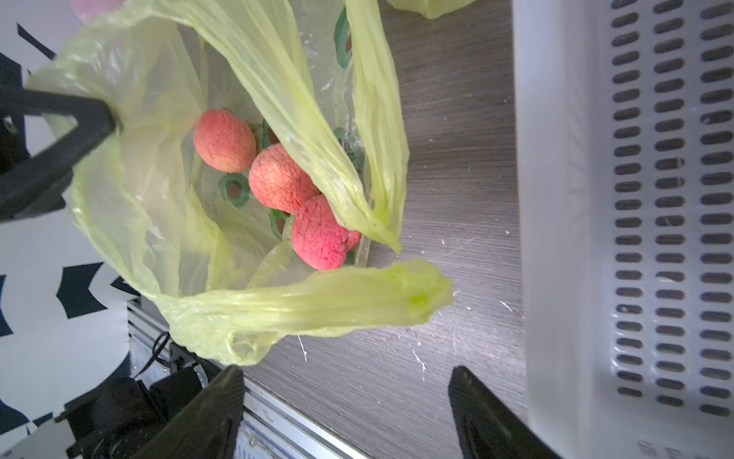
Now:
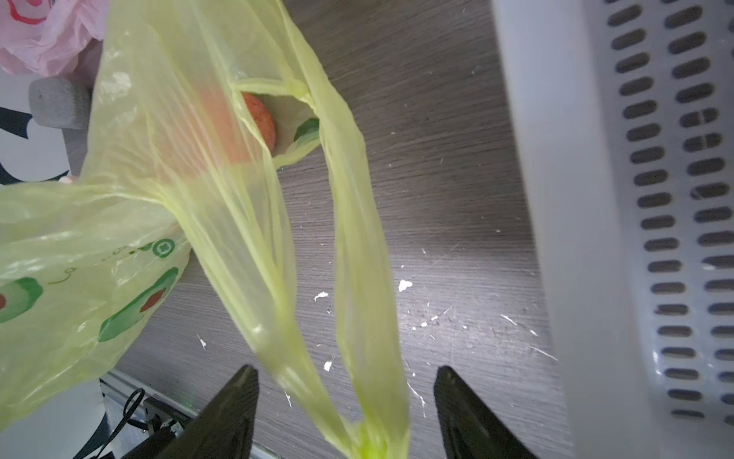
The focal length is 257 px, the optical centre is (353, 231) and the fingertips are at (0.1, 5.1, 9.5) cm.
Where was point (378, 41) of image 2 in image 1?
[429, 63]
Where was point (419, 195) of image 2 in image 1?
[445, 194]
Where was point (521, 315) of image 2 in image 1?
[516, 303]
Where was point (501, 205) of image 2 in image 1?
[512, 212]
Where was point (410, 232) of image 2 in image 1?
[434, 224]
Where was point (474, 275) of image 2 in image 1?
[482, 266]
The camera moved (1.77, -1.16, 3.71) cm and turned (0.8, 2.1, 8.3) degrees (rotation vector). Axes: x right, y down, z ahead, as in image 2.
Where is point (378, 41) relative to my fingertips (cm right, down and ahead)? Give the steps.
Same point in image 1: (429, 63)
Lens distortion: small
Corrected for the turn = (429, 63) rotated by (-0.8, -2.1, -8.3) degrees = (394, 61)
Shift in y = 61 - 41 = 20 px
Pixels from centre = 61 - 231 = -170 px
Depth = (focal length * move down - pixels from centre * move ahead) / shift = (257 * (-1.16) - (-170) * 3.71) / 20 = (-298.12 - (-630.7)) / 20 = 332.58 / 20 = 16.6 cm
Right of the camera: about 1.6 cm
Down from the camera: about -11.4 cm
From the fingertips = (right, down, depth) - fingertips = (1.6, -11.4, 16.6) - (0.1, 5.1, 9.5) = (1.5, -16.5, 7.1) cm
If I closed now, would that point be between the fingertips? no
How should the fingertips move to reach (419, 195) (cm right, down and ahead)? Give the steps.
Same point in image 1: (445, 194)
Lens distortion: small
Corrected for the turn = (445, 194) rotated by (-0.8, -2.1, -8.3) degrees = (428, 186)
Shift in x = 428 - 419 = 9 px, too small to triangulate
Depth: about 16.6 cm
Right of the camera = (x - centre x) * depth / focal length = (419 - 353) * 16.6 / 257 = 4.3 cm
Down from the camera = (y - centre y) * depth / focal length = (195 - 231) * 16.6 / 257 = -2.3 cm
From the fingertips = (right, down, depth) - fingertips = (4.3, -2.3, 16.6) - (0.1, 5.1, 9.5) = (4.2, -7.4, 7.1) cm
If I closed now, would that point be between the fingertips? no
